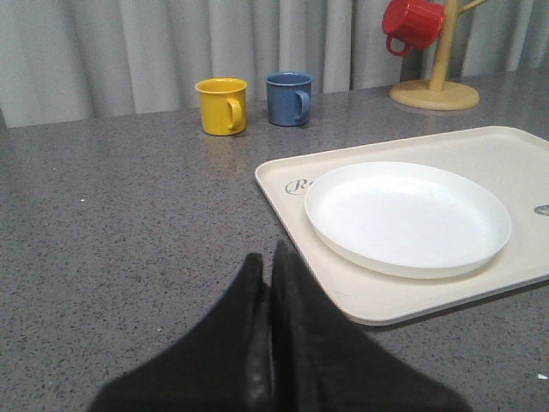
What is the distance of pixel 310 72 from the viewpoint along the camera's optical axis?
2.596 feet

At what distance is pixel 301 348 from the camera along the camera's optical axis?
2.90 inches

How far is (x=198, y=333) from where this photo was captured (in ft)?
0.252

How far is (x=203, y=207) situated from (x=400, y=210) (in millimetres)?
203

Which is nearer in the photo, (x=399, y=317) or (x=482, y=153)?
(x=399, y=317)

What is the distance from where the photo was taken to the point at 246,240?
0.390 m

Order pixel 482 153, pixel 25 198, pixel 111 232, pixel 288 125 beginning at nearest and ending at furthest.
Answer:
1. pixel 111 232
2. pixel 25 198
3. pixel 482 153
4. pixel 288 125

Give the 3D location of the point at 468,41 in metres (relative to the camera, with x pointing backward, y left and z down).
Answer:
(-0.854, -0.389, -0.292)

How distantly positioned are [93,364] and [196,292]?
0.281ft

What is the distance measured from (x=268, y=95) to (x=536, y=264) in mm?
434

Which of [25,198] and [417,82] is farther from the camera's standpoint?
[417,82]

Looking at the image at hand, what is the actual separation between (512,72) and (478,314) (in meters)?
0.769

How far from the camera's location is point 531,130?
2.009ft

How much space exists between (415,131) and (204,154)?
0.310m

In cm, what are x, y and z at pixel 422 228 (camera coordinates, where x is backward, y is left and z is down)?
(-39.5, -13.8, 3.9)

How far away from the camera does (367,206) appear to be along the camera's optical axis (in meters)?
0.430

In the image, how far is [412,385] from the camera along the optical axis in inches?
2.38

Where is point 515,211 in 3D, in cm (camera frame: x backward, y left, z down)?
(-42.1, -23.8, 2.4)

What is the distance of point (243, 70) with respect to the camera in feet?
2.453

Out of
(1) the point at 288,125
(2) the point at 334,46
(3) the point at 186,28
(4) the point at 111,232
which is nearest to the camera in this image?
(4) the point at 111,232

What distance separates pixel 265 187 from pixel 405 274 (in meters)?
0.186

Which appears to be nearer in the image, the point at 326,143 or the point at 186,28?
the point at 326,143

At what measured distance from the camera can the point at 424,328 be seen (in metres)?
0.295
